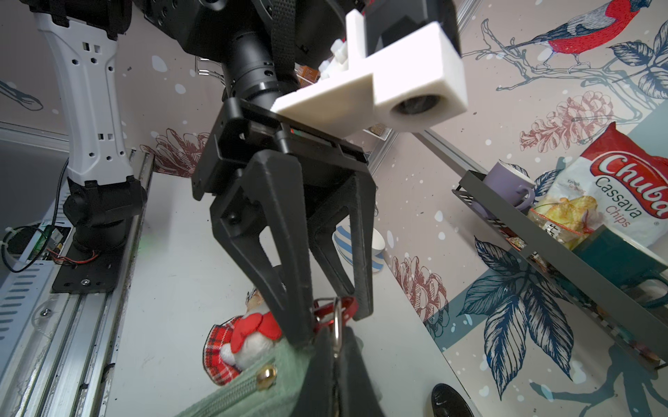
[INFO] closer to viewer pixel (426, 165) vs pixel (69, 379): Pixel (69, 379).
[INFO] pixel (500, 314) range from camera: 24.3 inches.
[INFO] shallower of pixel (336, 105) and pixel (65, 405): Pixel (336, 105).
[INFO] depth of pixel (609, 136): 16.8 inches.
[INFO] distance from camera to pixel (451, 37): 3.5 inches.
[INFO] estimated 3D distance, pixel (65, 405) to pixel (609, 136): 35.8 inches.
